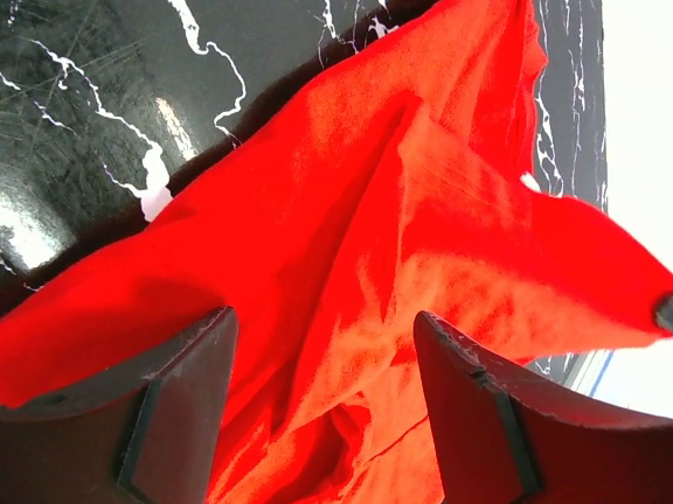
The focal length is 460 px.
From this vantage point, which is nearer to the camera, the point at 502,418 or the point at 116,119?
the point at 502,418

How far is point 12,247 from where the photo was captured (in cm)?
11.1

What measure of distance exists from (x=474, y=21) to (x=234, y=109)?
0.382ft

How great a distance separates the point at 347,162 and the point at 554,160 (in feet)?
0.782

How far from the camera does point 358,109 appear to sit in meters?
0.165

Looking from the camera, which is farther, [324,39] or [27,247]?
[324,39]

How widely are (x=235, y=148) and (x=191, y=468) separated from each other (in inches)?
3.74

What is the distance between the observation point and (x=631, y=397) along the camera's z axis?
2.238 ft

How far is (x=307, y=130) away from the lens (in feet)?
0.501

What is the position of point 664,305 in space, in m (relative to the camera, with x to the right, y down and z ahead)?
(0.140, 0.023, 0.194)

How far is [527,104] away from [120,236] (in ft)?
0.812

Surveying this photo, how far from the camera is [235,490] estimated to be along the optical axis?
167mm

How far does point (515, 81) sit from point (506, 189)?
2.79 inches

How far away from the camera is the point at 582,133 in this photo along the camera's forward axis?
374mm

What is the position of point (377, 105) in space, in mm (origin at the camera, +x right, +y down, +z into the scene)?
(15, -54, 170)

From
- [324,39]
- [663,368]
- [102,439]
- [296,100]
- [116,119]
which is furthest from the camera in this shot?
[663,368]

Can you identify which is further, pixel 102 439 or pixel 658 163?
pixel 658 163

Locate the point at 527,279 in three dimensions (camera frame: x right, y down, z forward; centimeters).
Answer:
(8.5, 1.2, 20.4)

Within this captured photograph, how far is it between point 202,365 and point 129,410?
0.039 metres

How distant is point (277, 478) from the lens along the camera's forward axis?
0.604 feet

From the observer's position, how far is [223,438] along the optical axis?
0.497ft

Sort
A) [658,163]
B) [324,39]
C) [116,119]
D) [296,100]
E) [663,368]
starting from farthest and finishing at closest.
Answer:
[663,368], [658,163], [324,39], [296,100], [116,119]

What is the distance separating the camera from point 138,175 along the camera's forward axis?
0.430 feet
